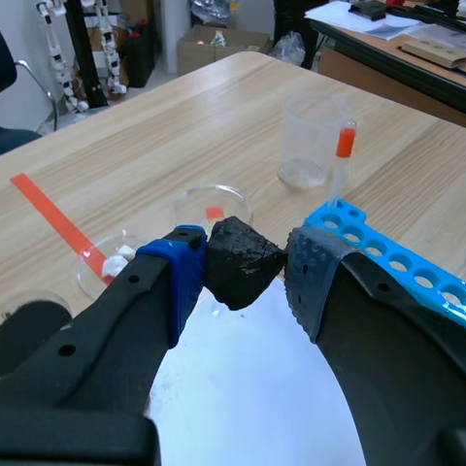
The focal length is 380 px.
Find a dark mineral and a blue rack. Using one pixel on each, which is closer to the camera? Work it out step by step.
Dark mineral: at (244, 261), depth: about 13.7 cm
Blue rack: at (436, 288), depth: about 29.3 cm
Comparison: 13.7 < 29.3
Answer: dark mineral
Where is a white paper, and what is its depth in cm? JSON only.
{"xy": [246, 393], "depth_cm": 31.5}
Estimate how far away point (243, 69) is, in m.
0.722
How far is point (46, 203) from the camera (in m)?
0.481
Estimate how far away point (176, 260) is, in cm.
11.5
